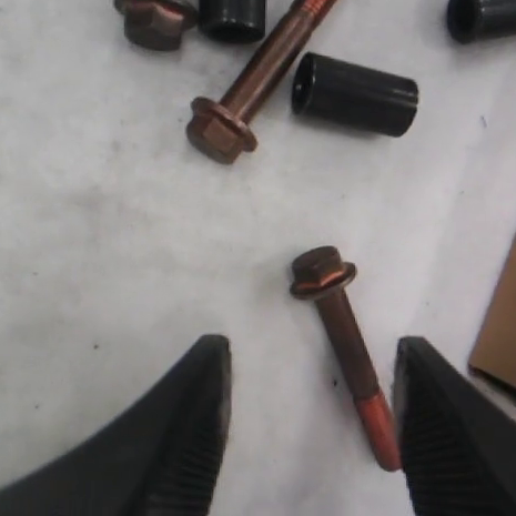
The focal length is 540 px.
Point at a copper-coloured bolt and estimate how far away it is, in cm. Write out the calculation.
Position in the image: (157, 16)
Endpoints: (124, 17), (196, 17)
Size in the image = 196 - 124 = 72 px
Actual size ~ 1.7 cm
Distance from the camera = focal length * actual size / size in the image = 540 * 1.7 / 72 = 12.8 cm
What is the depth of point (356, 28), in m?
0.167
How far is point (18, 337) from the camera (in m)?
0.140
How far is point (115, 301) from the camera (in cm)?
14.8
